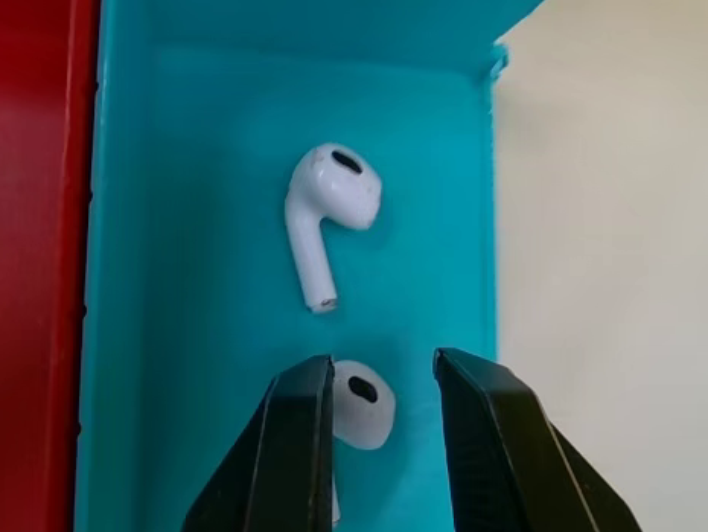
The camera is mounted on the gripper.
Operator: The spot at <459, 64> nearer to the lens than the spot at <87, 57>?
Robot: no
Operator: From the camera, how far is the spot at <503, 348>? In inches, please. A rough figure will do.
Robot: 5
Operator: Estimate the camera's range to the spot at <381, 298>. In inches, please. A rough figure will do.
Robot: 5
Operator: Please report the distance between the lens and the spot at <372, 281>. In inches, please. A rough figure will do.
Robot: 5
Operator: What's the camera's distance to the spot at <484, 302>? In inches, please. A rough figure will do.
Robot: 5
Operator: In this picture, how far from the camera is the spot at <390, 330>? In inches, please. A rough figure will do.
Robot: 5
